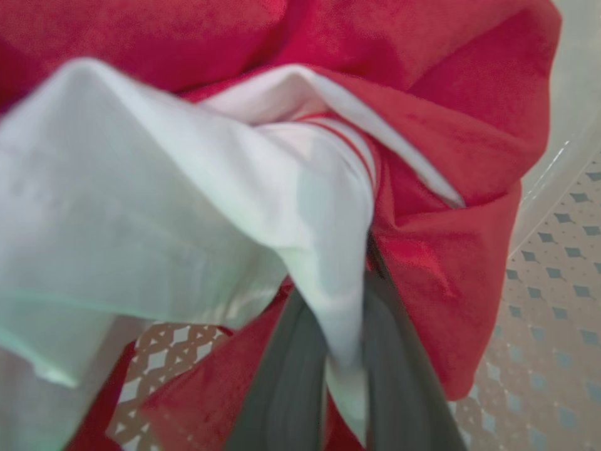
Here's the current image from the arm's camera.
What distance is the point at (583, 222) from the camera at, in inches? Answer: 5.4 in
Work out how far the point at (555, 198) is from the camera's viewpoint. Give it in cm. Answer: 15.6 cm
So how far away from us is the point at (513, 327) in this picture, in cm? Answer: 14.1 cm
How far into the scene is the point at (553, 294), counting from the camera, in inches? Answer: 5.2 in
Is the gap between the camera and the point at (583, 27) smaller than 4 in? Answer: No
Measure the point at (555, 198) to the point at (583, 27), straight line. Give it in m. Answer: 0.091 m
